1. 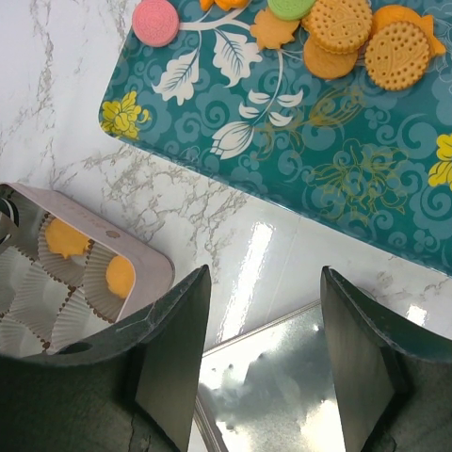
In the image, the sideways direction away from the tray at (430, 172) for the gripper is left.
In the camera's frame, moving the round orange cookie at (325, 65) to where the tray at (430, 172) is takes 8.0cm to the right, 8.5cm down and 0.8cm back.
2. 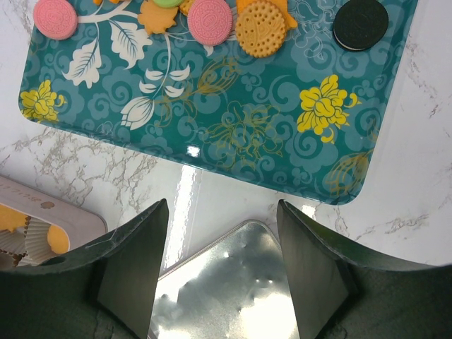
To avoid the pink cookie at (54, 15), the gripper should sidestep right.
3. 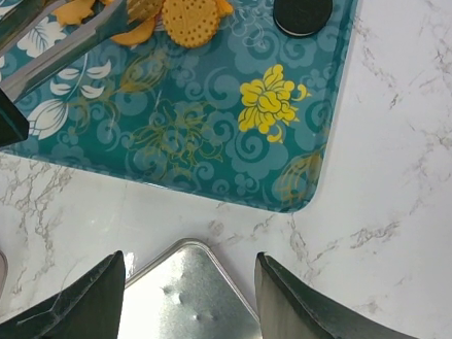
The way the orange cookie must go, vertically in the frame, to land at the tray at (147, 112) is down.
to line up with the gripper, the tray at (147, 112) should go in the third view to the right.
